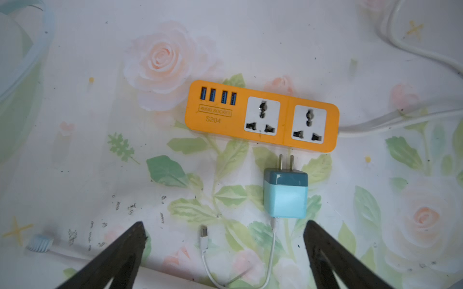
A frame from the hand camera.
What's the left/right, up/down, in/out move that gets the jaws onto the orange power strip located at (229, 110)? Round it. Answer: 0 centimetres right; 4 centimetres up; 10 centimetres forward
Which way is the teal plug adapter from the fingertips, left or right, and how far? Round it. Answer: 6 centimetres right
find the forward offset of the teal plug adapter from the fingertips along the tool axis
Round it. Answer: ~7 centimetres
